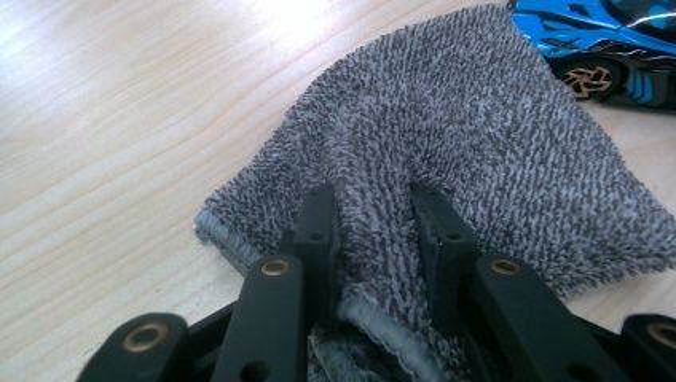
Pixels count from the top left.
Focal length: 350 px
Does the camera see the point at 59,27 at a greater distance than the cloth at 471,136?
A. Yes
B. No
A. Yes

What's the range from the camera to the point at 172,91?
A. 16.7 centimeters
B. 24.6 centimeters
A. 16.7 centimeters

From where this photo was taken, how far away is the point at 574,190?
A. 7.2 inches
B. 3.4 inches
B. 3.4 inches

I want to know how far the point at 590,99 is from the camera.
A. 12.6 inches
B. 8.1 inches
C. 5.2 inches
C. 5.2 inches

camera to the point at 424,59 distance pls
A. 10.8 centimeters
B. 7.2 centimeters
A. 10.8 centimeters

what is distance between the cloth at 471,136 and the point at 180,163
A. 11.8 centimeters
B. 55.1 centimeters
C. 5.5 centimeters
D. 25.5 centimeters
A. 11.8 centimeters

